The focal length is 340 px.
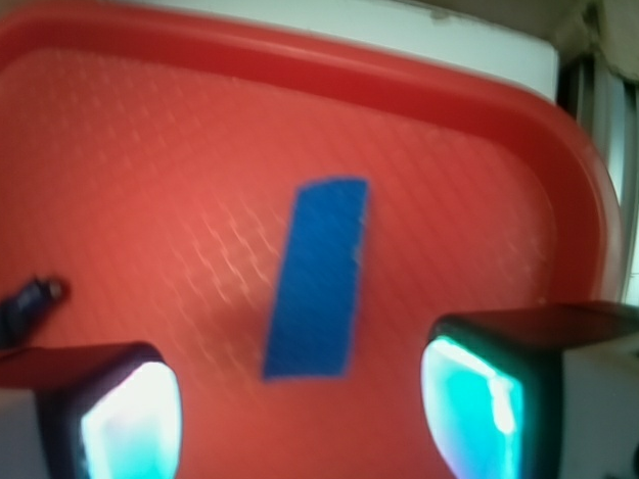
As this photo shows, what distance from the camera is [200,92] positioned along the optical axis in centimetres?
13.3

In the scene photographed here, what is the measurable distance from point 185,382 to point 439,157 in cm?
13.2

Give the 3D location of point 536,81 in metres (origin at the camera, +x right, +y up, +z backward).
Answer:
(0.096, 0.070, -0.146)

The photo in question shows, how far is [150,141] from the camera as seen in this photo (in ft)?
0.43

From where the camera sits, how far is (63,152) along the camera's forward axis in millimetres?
128

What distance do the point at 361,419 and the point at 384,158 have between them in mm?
100

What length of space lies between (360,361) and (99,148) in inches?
5.23

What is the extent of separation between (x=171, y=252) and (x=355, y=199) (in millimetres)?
73

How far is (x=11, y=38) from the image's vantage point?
0.13 m

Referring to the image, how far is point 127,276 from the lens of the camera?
125 millimetres

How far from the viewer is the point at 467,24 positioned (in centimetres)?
14.7

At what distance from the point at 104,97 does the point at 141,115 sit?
1.9 cm

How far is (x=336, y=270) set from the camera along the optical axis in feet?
0.41

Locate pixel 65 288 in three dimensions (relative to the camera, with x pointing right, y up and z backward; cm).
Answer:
(-9.9, -1.9, -12.3)

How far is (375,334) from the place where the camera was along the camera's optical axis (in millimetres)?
127

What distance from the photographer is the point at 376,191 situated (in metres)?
0.13

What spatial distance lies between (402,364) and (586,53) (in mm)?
160

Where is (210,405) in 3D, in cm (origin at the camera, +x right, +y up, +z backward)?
(-4.1, -6.2, -12.1)
